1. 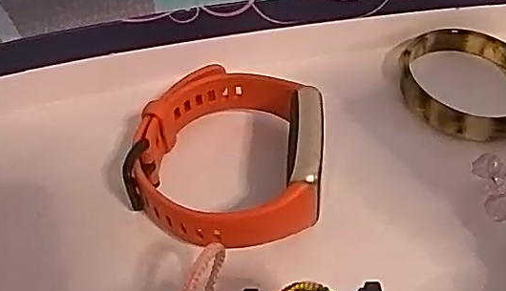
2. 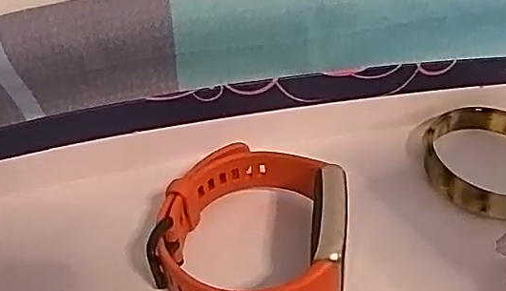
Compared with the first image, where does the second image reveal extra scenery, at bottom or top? top
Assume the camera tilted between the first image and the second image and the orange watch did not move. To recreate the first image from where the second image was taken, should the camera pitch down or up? down
